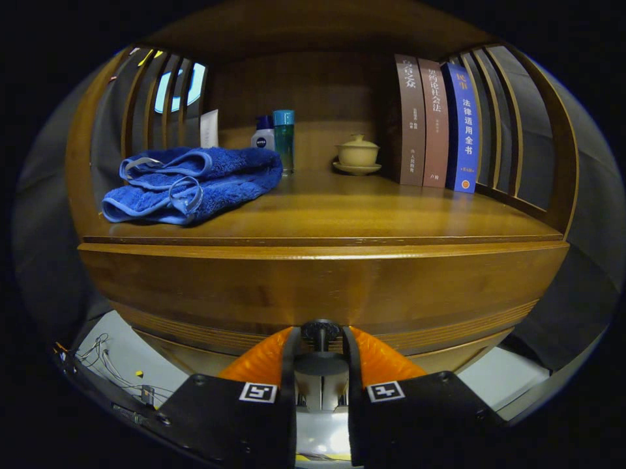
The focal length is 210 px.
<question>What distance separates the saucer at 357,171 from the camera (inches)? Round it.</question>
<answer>13 inches.</answer>
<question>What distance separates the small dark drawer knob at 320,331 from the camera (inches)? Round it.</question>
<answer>5 inches.</answer>
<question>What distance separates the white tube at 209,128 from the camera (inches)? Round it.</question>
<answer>13 inches.</answer>
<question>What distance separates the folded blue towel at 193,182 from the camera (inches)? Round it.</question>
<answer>6 inches.</answer>
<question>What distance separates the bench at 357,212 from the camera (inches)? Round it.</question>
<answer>6 inches.</answer>
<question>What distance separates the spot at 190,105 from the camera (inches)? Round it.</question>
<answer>12 inches.</answer>
